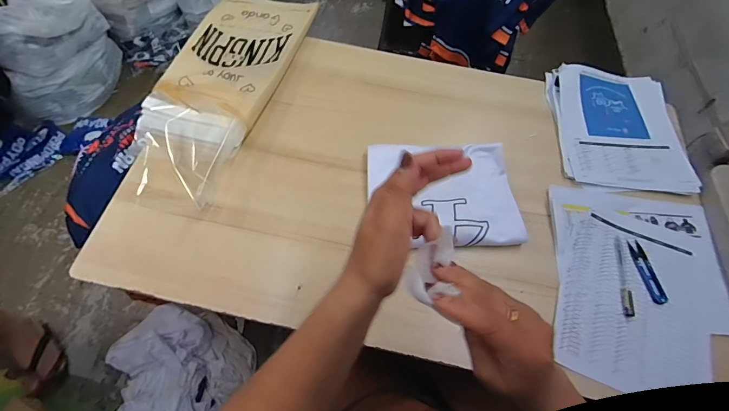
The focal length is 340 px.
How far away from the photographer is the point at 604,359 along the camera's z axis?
486 mm

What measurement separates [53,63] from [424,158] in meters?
1.713

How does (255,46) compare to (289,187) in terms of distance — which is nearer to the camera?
(289,187)

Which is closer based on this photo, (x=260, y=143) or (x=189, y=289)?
(x=189, y=289)

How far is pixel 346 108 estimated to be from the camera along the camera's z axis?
0.682 metres

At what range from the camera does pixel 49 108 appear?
140.4 centimetres

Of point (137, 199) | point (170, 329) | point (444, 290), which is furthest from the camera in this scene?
point (170, 329)

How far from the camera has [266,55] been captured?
68.6cm

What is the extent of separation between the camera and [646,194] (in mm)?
615

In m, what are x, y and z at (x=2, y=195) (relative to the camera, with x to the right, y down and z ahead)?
(-1.328, -0.037, 1.257)

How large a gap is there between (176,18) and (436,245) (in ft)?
6.585

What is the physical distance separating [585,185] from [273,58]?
63.3 cm

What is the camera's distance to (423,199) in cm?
56.9

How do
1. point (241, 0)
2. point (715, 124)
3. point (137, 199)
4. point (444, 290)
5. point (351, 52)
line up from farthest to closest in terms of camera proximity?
point (715, 124) > point (241, 0) > point (351, 52) > point (137, 199) > point (444, 290)

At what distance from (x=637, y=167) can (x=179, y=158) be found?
0.836 m

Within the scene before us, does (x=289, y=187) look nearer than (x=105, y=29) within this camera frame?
Yes

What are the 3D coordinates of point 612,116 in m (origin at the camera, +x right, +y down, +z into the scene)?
(0.501, -0.180, 0.693)

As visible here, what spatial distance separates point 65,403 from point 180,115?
920mm

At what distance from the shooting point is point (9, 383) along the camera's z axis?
38.86 inches

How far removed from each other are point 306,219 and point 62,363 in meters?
1.000

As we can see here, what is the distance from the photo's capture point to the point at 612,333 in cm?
50.2

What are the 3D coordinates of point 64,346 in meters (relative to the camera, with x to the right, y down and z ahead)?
(-0.896, 0.422, 1.024)

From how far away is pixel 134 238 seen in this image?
1.780ft
